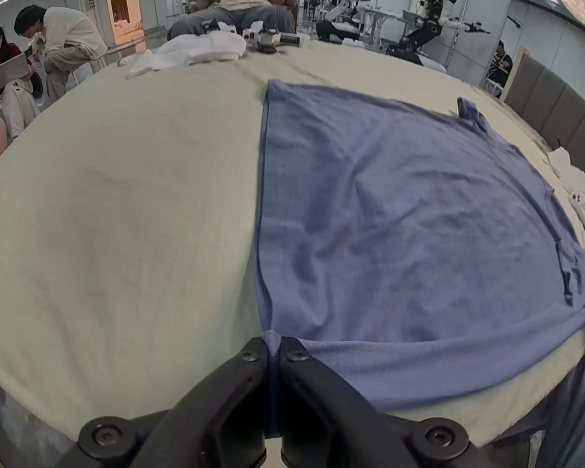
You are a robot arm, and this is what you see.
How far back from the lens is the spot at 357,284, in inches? Roughly 6.9 in.
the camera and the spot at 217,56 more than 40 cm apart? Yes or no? Yes.
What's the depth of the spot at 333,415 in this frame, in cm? Roughly 5.5 cm.
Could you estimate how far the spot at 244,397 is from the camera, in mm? Roughly 67 mm.
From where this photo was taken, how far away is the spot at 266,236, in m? Roughly 0.191 m.
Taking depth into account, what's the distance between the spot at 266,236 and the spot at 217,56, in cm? Roughly 56.7 cm.
